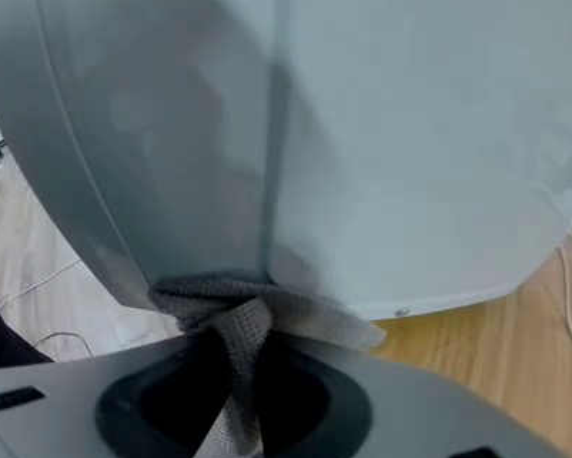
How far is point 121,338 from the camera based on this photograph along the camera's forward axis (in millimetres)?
716

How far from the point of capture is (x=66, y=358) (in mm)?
594

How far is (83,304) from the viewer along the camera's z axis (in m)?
0.741

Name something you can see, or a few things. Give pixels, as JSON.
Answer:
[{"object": "grey cloth", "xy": [240, 326]}]

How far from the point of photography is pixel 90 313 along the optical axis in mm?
728
